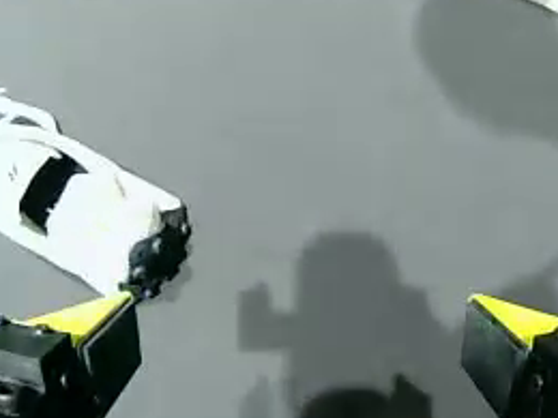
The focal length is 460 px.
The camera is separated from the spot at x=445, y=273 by 12.3 inches.
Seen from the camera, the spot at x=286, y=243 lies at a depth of 13.0 inches.
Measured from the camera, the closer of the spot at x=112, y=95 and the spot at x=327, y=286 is the spot at x=327, y=286.
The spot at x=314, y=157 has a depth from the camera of 13.5 inches.
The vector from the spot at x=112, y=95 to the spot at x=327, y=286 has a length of 9.6 inches.
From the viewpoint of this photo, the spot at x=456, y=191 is 12.8 inches away.
